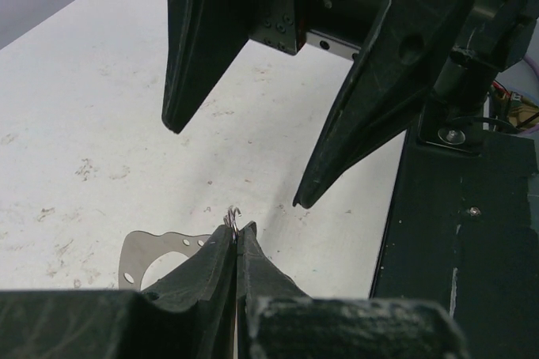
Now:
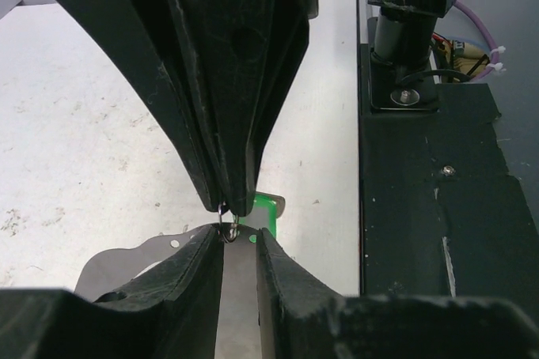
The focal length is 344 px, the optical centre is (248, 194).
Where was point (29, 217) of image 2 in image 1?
[100, 168]
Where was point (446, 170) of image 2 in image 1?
[473, 210]
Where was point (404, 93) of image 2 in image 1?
[452, 133]
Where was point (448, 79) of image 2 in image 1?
[497, 128]
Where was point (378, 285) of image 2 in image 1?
[386, 295]
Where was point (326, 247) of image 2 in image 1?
[348, 252]
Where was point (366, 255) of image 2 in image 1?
[381, 267]
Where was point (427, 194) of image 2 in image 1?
[449, 228]
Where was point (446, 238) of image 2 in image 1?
[456, 269]
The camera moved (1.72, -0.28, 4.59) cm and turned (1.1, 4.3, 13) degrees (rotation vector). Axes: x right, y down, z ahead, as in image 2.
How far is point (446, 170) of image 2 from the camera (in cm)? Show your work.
Match in image 1: (473, 210)
Lens distortion: small
With the camera's turn undone = (473, 210) rotated by (-1.1, -4.3, -13) degrees = (437, 170)
Shift in x = 437 - 446 = -9 px, too small to triangulate
Depth by eye ≈ 31.8 cm
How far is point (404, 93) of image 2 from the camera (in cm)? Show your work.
Match in image 1: (452, 133)
Lens distortion: small
With the camera's turn undone = (452, 133) rotated by (-1.1, -4.3, -13) degrees = (401, 102)
Shift in y = 102 - 93 = 9 px, too small to triangulate
Depth by eye ≈ 38.2 cm
